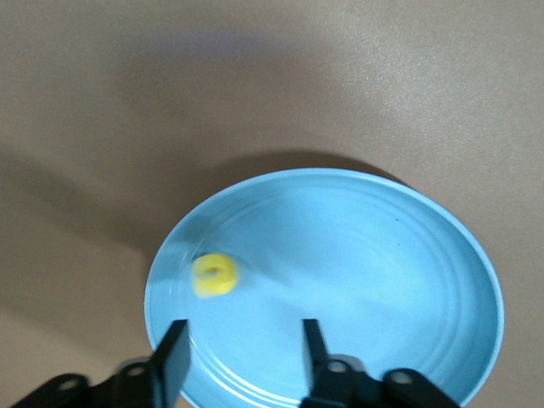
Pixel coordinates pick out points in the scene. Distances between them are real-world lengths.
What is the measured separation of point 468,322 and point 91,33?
0.251 metres

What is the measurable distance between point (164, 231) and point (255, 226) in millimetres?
57

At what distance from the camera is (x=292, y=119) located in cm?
17.7

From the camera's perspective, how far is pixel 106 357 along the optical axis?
9.80 inches

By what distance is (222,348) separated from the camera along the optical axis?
0.224m

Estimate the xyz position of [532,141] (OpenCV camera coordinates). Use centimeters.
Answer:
(12.7, -3.0, 17.0)

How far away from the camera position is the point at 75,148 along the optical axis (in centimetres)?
19.3

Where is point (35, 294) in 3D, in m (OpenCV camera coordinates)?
(-0.162, 0.062, 0.234)

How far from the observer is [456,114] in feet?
0.555

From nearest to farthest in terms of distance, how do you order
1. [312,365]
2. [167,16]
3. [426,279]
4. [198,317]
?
[312,365]
[167,16]
[426,279]
[198,317]

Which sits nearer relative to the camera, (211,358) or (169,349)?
(169,349)

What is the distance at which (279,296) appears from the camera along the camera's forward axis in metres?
0.210

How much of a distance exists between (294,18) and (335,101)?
0.042 metres

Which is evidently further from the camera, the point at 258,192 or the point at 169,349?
the point at 258,192

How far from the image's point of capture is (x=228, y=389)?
0.758 feet

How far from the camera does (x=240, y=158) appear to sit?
0.611 feet

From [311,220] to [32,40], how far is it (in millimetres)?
170
